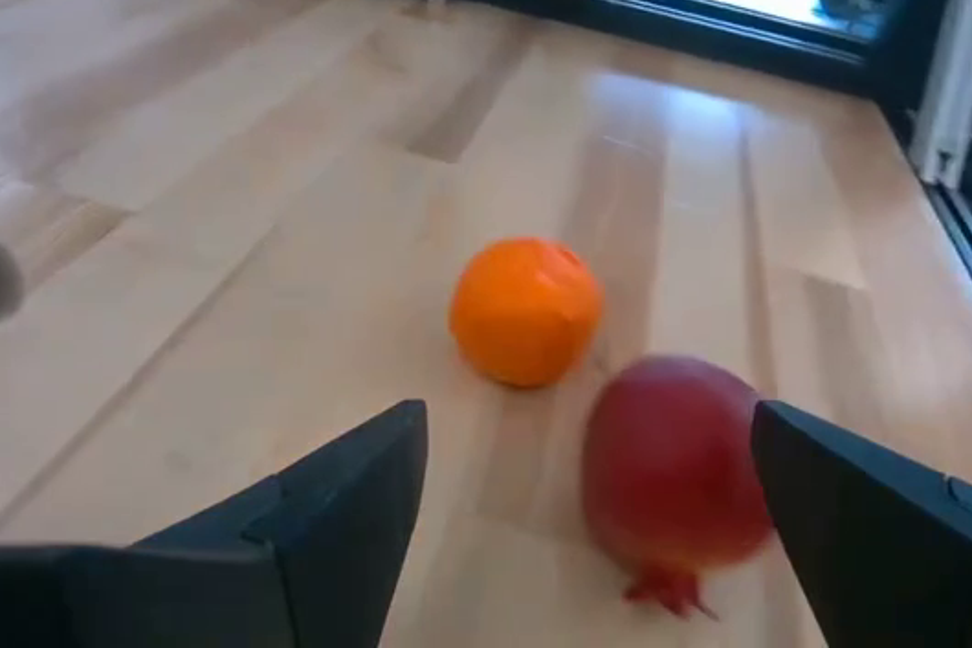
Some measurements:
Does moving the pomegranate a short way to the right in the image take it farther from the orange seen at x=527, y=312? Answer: yes
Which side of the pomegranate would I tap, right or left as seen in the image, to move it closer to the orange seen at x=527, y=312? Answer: right
